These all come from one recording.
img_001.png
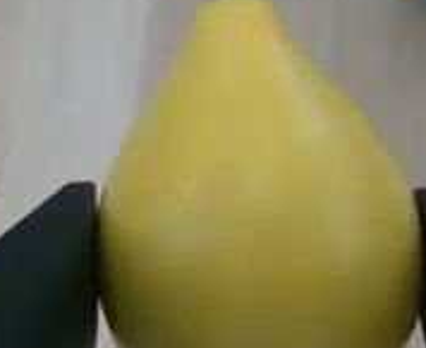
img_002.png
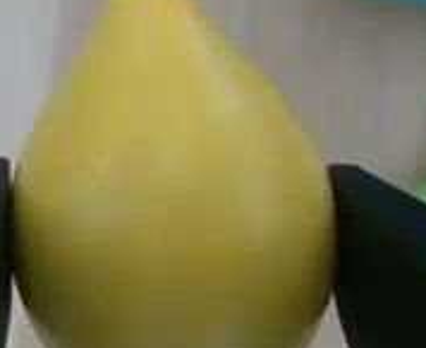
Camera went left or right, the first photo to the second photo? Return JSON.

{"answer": "right"}

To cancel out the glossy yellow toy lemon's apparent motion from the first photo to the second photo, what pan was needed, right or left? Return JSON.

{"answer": "left"}

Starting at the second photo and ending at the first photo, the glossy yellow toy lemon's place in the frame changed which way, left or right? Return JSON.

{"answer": "right"}

